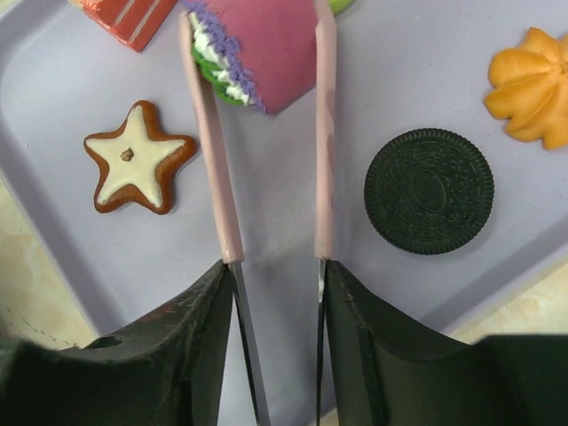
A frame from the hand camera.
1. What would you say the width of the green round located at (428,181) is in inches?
1.8 inches
